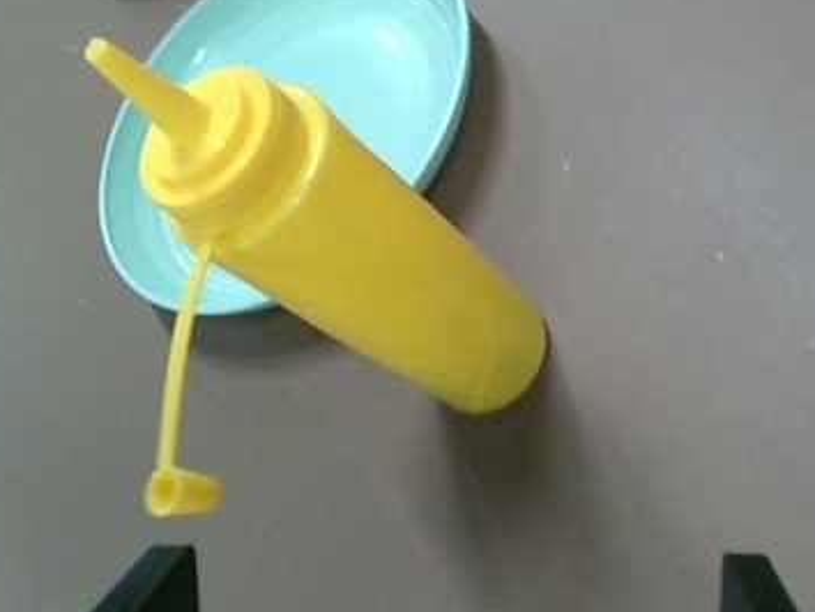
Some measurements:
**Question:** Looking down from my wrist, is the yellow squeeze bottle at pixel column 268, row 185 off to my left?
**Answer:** Yes.

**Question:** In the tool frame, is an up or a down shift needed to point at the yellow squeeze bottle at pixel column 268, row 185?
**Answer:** Up.

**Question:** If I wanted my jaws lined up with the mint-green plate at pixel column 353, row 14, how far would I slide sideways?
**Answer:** Left 2.7 in.

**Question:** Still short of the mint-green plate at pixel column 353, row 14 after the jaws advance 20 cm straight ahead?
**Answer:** Yes.

